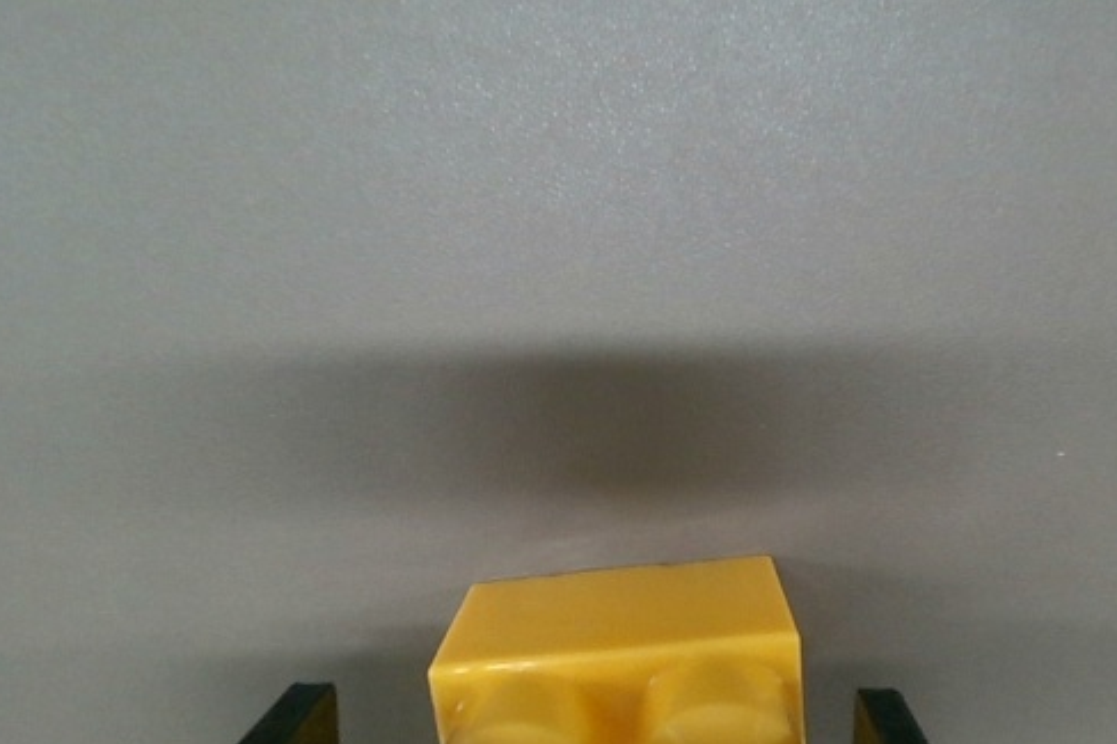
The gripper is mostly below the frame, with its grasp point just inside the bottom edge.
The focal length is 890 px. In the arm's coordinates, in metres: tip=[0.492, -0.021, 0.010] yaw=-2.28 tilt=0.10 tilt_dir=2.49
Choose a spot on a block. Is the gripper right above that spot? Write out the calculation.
Block: pixel (614, 719)
Spot straight below the gripper: (599, 709)
Gap right in the image ≈ 0.003 m
Gap up in the image ≈ 0.006 m
Image right, in the arm's axes = (cos(yaw), sin(yaw)) = (cos(-2.28), sin(-2.28)) = (-0.651, -0.759)
Image up, in the arm's axes = (-sin(yaw), cos(yaw)) = (0.759, -0.651)
Move = gap right × image right + gap up × image up = 0.003 × (-0.651, -0.759) + 0.006 × (0.759, -0.651) = (0.003, -0.006) m
Target = tip + move = (0.492, -0.021) + (0.003, -0.006) = (0.495, -0.027) m
Distance to move = √(0.003² + (-0.006)²) = 0.007 m
Lined up (within 0.02 m)? 0.007 < 0.02, so yes
